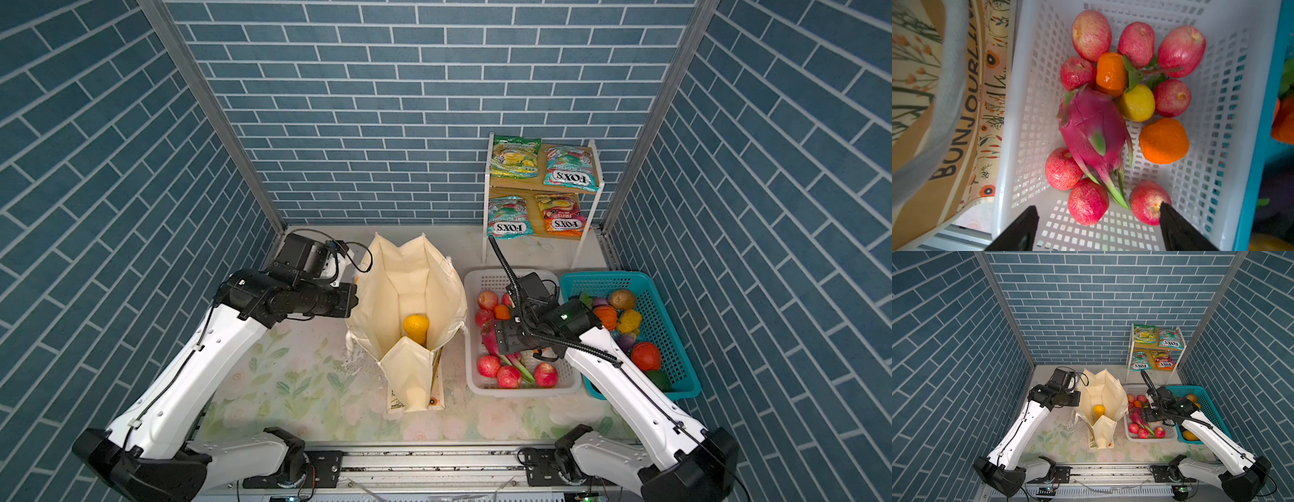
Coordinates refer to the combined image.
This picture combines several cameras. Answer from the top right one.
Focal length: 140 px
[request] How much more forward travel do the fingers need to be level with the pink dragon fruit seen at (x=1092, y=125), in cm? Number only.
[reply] 8.7
